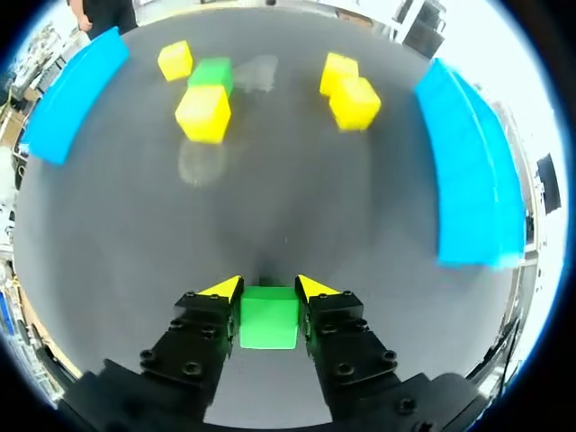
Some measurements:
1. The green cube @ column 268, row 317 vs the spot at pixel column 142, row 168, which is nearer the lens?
The green cube @ column 268, row 317
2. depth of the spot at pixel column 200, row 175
Approx. 0.134 m
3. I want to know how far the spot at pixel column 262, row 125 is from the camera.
Approx. 0.143 m
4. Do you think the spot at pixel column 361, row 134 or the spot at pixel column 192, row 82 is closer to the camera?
The spot at pixel column 192, row 82
